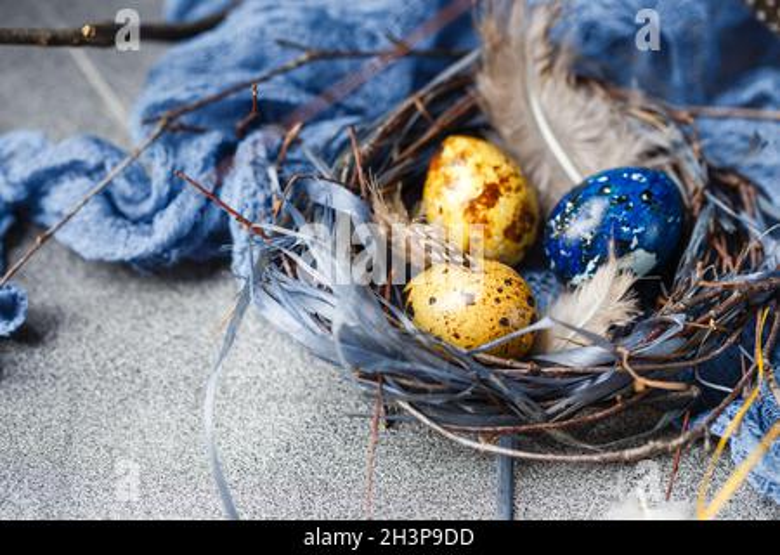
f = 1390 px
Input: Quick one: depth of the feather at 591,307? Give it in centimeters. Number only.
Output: 31.4
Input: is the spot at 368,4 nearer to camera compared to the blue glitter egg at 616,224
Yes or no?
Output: no
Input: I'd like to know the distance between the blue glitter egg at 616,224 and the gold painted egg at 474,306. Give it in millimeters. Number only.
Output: 42
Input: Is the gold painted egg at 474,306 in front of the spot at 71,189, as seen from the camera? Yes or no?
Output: yes
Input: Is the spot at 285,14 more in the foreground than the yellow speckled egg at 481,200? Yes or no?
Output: no
